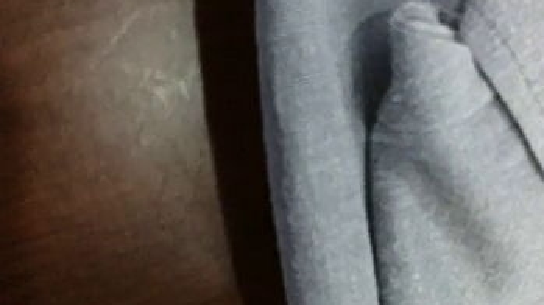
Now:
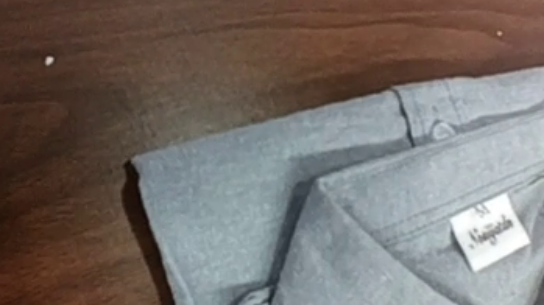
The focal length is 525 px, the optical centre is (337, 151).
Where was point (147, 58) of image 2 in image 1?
out of view
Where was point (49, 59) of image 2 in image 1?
out of view
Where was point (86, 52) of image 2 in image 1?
out of view
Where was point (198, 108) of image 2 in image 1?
out of view
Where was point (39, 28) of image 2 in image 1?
out of view
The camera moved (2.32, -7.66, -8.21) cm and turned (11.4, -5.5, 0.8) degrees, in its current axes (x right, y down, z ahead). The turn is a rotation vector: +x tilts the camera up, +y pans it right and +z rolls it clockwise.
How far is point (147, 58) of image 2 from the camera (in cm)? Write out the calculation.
In image 1: out of view, so can't triangulate
Estimated depth ≈ 18.2 cm
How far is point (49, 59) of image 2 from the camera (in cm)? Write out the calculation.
In image 1: out of view, so can't triangulate
Estimated depth ≈ 16.5 cm
